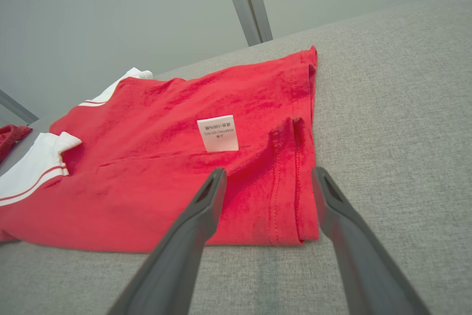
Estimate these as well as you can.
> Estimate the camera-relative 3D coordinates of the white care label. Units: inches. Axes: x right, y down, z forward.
(-1.3, -0.8, 6.3)
